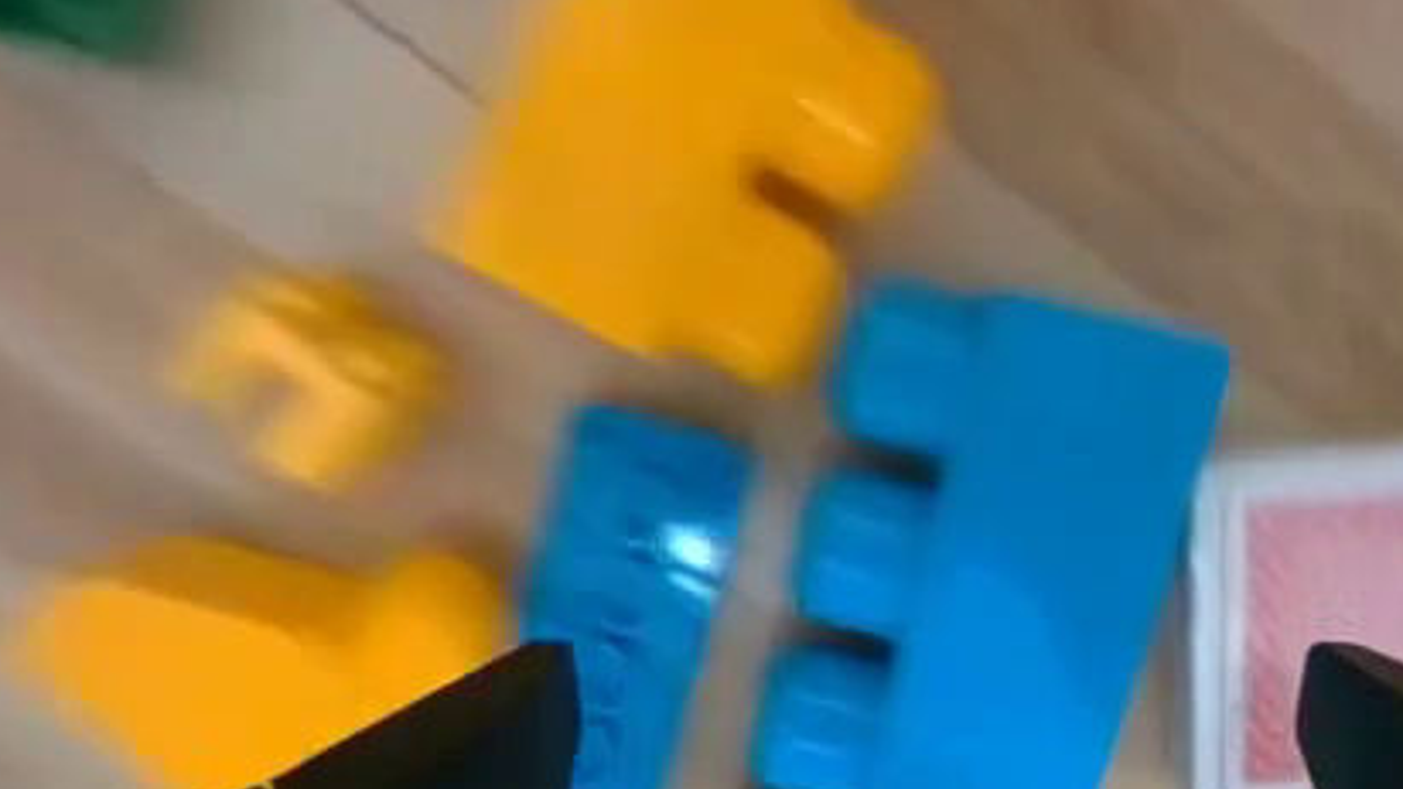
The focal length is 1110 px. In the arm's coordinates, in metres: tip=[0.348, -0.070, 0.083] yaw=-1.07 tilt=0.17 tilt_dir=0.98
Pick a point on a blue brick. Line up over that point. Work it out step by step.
Blue brick: at (971, 650)
Going straight down, the gripper lands at: (953, 539)
Error right in the picture ≈ 0.002 m
Error up in the picture ≈ -0.018 m
Picture right, in the arm's axes = (cos(yaw), sin(yaw)) = (cos(-1.07), sin(-1.07)) = (0.480, -0.877)
Picture up, in the arm's axes = (-sin(yaw), cos(yaw)) = (0.877, 0.480)
Move = error right * picture right + error up * picture up = 0.002 * (0.480, -0.877) + (-0.018) * (0.877, 0.480) = (-0.015, -0.010) m
Goal = tip + move = (0.348, -0.070) + (-0.015, -0.010) = (0.333, -0.080) m
Length of the move = sqrt((-0.015)^2 + (-0.010)^2) = 0.018 m
Lined up before the move (within 0.02 m)? 0.018 < 0.02, so yes
